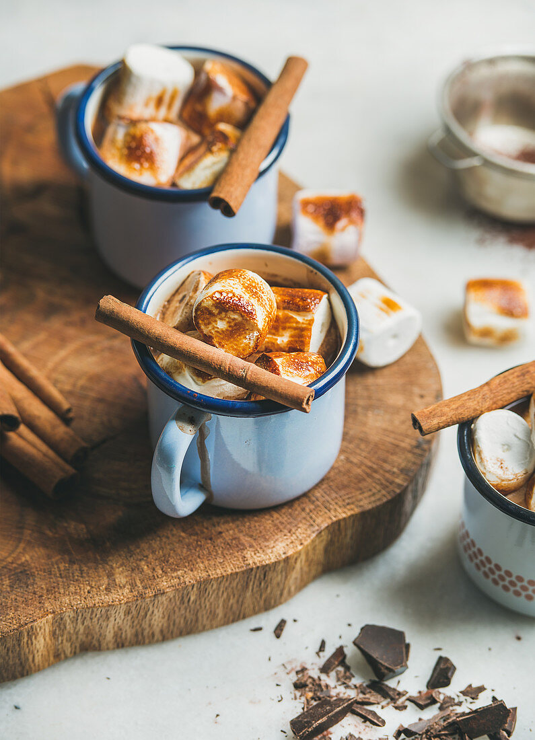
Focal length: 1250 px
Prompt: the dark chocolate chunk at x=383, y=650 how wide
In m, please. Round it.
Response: Roughly 0.02 m

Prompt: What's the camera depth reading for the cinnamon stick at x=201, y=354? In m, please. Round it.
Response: Roughly 0.46 m

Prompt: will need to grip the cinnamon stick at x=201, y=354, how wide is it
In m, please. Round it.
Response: Roughly 0.01 m

